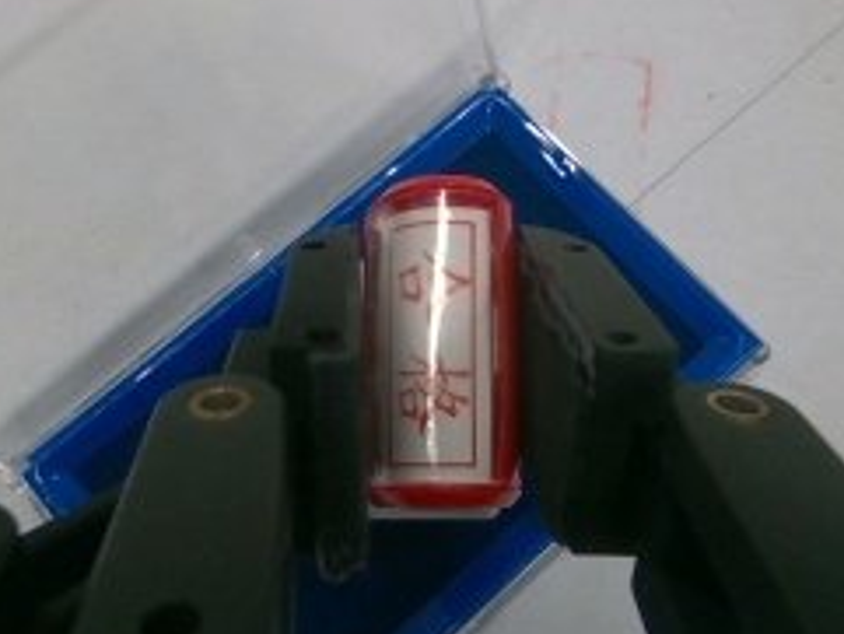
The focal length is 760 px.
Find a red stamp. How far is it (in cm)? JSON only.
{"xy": [443, 348], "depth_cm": 10.4}
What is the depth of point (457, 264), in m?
0.106
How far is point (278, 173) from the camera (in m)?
0.185
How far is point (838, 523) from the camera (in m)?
0.063
